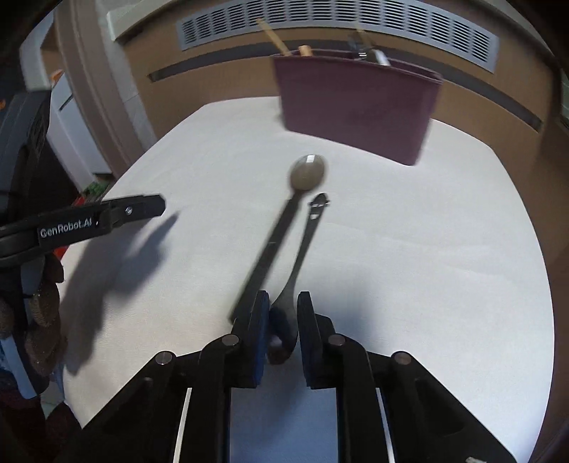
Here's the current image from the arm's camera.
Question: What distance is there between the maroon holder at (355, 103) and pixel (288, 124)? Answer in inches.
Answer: 4.0 in

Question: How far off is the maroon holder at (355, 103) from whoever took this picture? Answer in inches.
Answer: 7.5 in

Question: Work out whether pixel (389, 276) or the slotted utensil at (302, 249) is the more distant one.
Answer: the slotted utensil at (302, 249)

